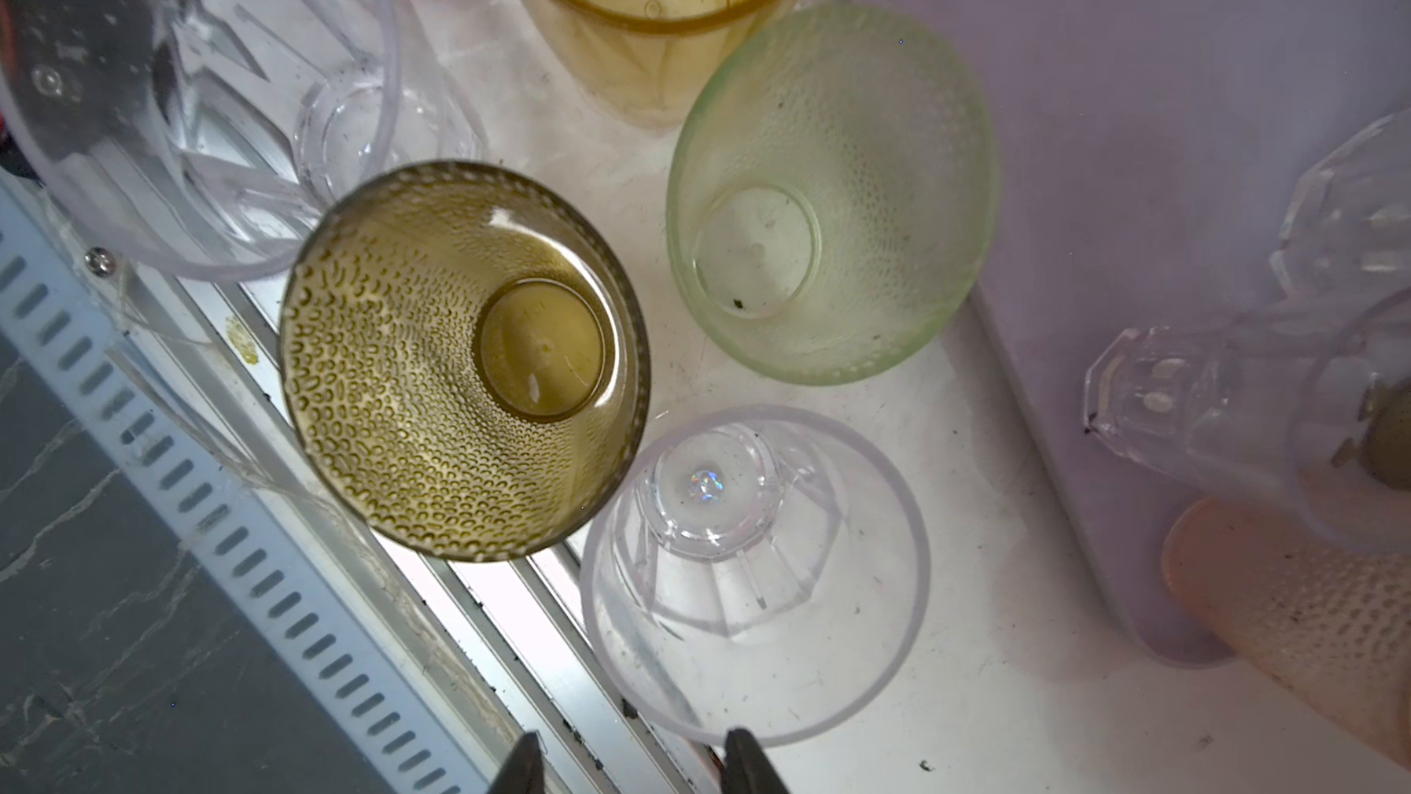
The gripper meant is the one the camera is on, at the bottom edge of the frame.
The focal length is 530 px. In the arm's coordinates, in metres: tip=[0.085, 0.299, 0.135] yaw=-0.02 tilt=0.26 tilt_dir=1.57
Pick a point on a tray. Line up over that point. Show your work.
Tray: pixel (1209, 193)
Spot straight below the gripper: (637, 524)
Error right in the picture ≈ 0.202 m
Error up in the picture ≈ 0.119 m
Picture right, in the arm's axes = (cos(yaw), sin(yaw)) = (cos(-0.02), sin(-0.02)) = (1.000, -0.020)
Picture up, in the arm's axes = (-sin(yaw), cos(yaw)) = (0.020, 1.000)
Move = error right × picture right + error up × picture up = 0.202 × (1.000, -0.020) + 0.119 × (0.020, 1.000) = (0.204, 0.115) m
Goal = tip + move = (0.085, 0.299) + (0.204, 0.115) = (0.289, 0.414) m
Length of the move = √(0.204² + 0.115²) = 0.234 m
Lined up before the move (within 0.02 m)? 0.234 ≥ 0.02, so no
